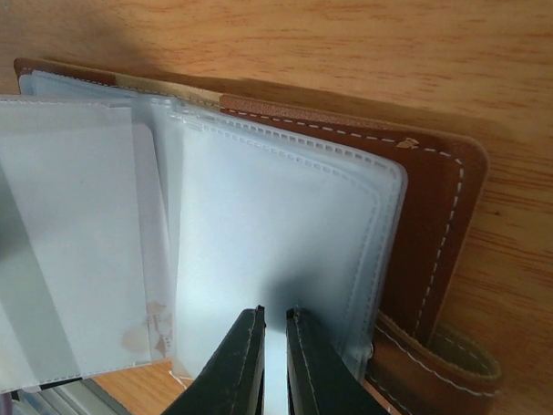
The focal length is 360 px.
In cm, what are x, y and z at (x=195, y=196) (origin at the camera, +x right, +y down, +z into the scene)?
(-2.2, -0.3, 9.7)

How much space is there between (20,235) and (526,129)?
0.11m

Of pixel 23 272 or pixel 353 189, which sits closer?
pixel 353 189

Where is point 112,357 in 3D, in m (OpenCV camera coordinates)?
(-0.054, 0.049, 0.118)

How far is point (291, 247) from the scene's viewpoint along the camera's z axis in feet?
0.27

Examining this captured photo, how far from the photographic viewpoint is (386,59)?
67mm

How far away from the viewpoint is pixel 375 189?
0.07 m

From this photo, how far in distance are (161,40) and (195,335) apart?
0.09 m

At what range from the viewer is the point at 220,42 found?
0.09 metres

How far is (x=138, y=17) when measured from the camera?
0.10m

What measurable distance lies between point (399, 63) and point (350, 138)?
0.02 m

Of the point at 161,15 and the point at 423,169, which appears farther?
the point at 161,15

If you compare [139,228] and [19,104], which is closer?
[19,104]

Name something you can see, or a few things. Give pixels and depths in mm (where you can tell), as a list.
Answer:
- flat clear sleeve (285, 203)
- leather (431, 212): 69 mm

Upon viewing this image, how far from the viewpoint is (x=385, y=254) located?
2.83 inches

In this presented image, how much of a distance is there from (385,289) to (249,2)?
0.232ft

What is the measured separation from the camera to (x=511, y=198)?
0.06 metres

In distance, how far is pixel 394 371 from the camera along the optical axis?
77 millimetres
